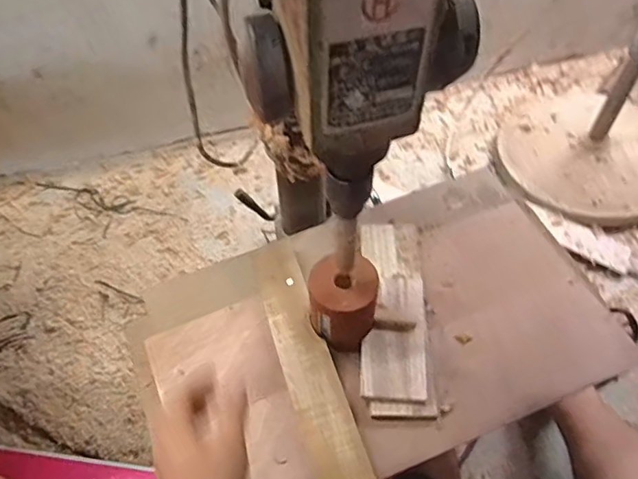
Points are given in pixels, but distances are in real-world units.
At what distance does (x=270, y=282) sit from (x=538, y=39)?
3.731 feet

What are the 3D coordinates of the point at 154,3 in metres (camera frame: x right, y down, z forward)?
(-0.334, -0.465, 1.083)

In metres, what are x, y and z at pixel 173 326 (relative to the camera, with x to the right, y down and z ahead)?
(-0.193, 0.115, 0.655)

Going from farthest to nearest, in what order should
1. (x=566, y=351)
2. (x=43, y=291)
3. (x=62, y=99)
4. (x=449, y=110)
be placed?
(x=449, y=110)
(x=62, y=99)
(x=43, y=291)
(x=566, y=351)

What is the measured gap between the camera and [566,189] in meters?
1.169

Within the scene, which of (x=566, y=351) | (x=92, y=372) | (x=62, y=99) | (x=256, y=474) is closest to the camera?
(x=256, y=474)

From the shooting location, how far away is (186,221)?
3.902 ft

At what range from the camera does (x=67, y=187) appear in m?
1.236

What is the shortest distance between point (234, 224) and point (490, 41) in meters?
0.805

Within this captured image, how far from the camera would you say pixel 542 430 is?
2.872ft

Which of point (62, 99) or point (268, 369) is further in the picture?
point (62, 99)

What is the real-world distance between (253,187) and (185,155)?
20.3cm

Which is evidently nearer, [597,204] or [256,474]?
[256,474]

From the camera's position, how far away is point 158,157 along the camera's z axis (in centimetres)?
130.6

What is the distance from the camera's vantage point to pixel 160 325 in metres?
0.654

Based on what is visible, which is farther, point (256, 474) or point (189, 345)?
point (189, 345)

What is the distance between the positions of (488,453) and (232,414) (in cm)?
64.5

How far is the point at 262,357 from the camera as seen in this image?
2.049 feet

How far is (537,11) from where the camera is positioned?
1.342 metres

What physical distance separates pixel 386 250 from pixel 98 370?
23.83 inches

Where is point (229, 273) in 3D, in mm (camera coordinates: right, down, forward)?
(-124, 49, 694)

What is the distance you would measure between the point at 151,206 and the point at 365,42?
100.7 cm

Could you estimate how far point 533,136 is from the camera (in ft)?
4.120
